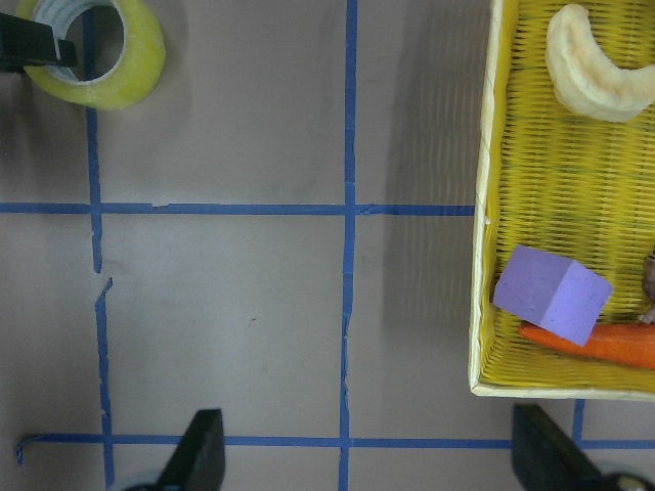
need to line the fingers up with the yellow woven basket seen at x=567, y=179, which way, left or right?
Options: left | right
right

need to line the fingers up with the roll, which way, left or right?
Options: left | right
left

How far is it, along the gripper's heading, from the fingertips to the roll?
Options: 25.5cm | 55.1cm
25.5cm

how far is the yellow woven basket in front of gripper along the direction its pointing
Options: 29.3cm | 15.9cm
29.3cm

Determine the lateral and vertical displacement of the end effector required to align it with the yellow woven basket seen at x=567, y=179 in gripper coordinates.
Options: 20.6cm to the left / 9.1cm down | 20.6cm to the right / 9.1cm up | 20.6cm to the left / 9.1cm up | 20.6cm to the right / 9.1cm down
20.6cm to the right / 9.1cm up

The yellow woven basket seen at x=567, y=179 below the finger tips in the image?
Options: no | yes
no

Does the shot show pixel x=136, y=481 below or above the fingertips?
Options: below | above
below

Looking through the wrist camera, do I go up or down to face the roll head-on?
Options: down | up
up

